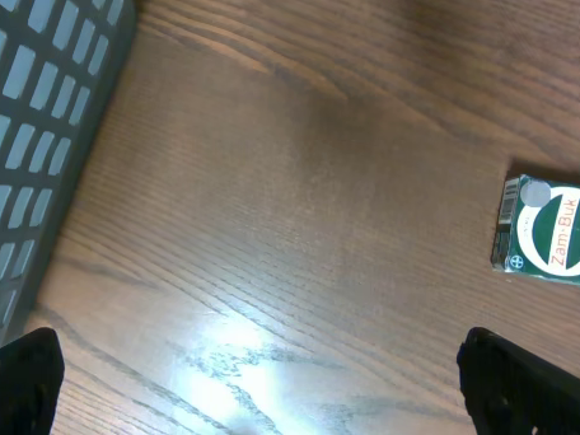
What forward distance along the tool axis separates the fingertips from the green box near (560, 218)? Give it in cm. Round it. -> 16 centimeters
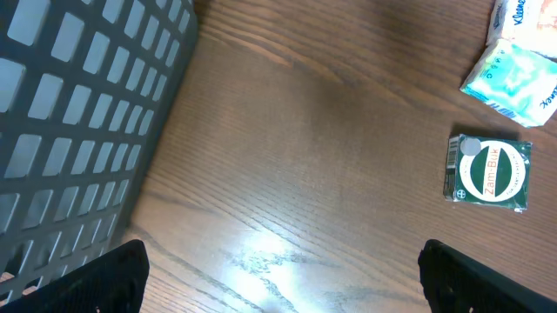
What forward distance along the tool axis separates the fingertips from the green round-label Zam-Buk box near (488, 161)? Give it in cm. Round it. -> 16 centimeters
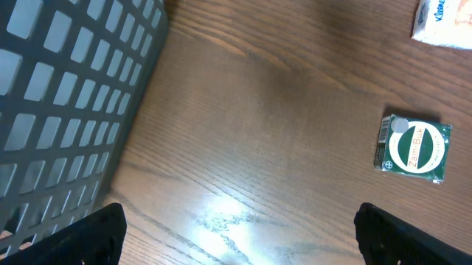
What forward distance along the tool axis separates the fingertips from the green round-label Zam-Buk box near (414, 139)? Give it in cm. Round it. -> 16 centimeters
